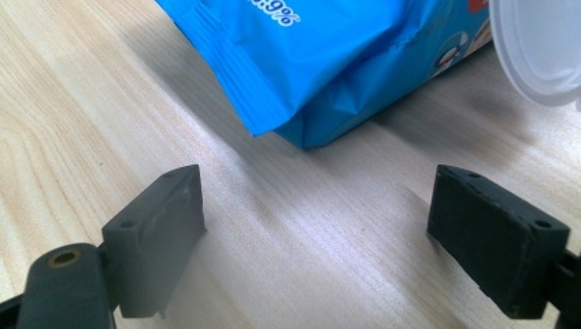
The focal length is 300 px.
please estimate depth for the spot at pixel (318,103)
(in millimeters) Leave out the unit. 93
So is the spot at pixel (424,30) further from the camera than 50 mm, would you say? yep
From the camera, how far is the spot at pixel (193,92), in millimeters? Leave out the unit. 132
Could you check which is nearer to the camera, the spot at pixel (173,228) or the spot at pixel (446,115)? spot at pixel (173,228)
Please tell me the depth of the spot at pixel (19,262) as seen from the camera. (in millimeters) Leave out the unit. 97
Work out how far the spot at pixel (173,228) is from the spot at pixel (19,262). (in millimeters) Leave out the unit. 68
